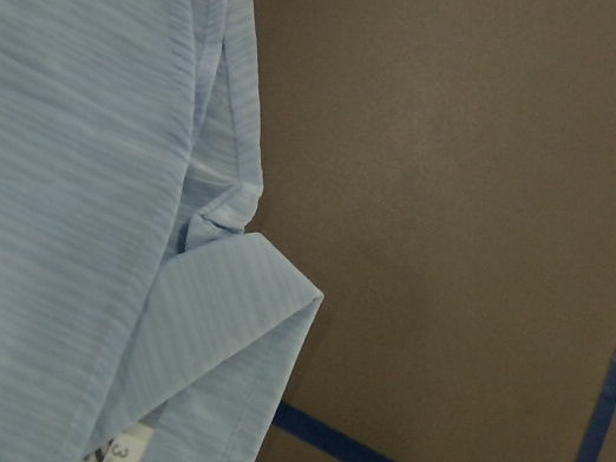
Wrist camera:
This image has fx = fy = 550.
Estimate the distance that separates the spot at (447, 170) and the spot at (358, 129). In inches, please. -> roughly 1.8 inches
Is the spot at (447, 170) less than 8 inches out from the lens? Reply YES or NO. -> NO
Estimate the distance that separates the spot at (190, 136) and the spot at (308, 102). In inches, please. -> roughly 2.1 inches
What is the distance between the spot at (437, 281) and the spot at (277, 306), measured point to point in inches? -> roughly 2.9 inches
distance from camera to the spot at (229, 395) in inches? -> roughly 8.2 inches
Give me the range from the camera to the spot at (190, 136). In inches, please. -> roughly 8.9 inches
